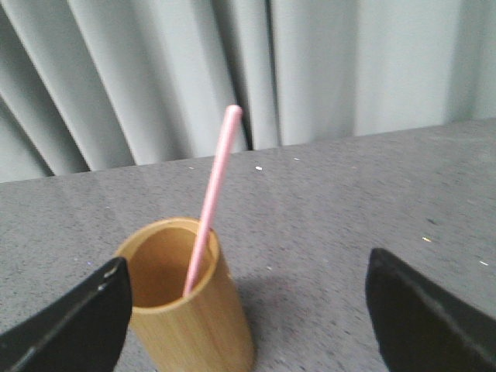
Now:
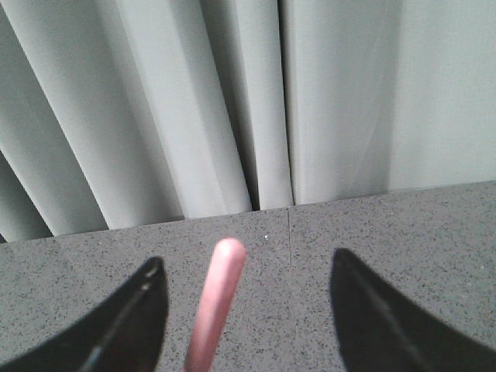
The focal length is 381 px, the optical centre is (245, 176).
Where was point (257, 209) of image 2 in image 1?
[252, 149]
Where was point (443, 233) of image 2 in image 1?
[386, 161]
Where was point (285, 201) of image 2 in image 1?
[273, 142]
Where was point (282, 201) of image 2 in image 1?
[271, 142]
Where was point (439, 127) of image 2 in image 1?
[390, 85]
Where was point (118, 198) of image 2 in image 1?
[144, 138]
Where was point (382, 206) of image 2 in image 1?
[346, 145]
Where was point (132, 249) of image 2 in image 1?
[157, 177]
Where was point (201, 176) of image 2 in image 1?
[209, 121]
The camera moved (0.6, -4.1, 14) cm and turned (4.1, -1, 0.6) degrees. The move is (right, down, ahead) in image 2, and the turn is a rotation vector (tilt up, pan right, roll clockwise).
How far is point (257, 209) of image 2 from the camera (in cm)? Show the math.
Match in image 1: (252, 149)
Lens distortion: small
With the camera's turn undone = (252, 149) rotated by (-4.1, 1, -0.6) degrees = (258, 176)
Disparity in y = 176 − 209 = -33 px
Pixels from centre = 176 − 176 = 0 px
Depth = (focal length × move down − pixels from centre × move ahead) ÷ disparity = (381 × (-4.1) − 0 × 14) ÷ (-33) = (-1562.1 − 0) ÷ (-33) = -1562.1 ÷ (-33) = 47.3 cm
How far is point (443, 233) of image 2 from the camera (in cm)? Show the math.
Match in image 1: (386, 161)
Lens distortion: small
With the camera's turn undone = (386, 161) rotated by (-4.1, 1, -0.6) degrees = (394, 187)
Disparity in x = 394 − 443 = -49 px
Pixels from centre = 394 − 245 = 149 px
Depth = (focal length × move right − pixels from centre × move ahead) ÷ disparity = (381 × 0.6 − 149 × 14) ÷ (-49) = (228.6 − 2086) ÷ (-49) = -1857.4 ÷ (-49) = 37.9 cm
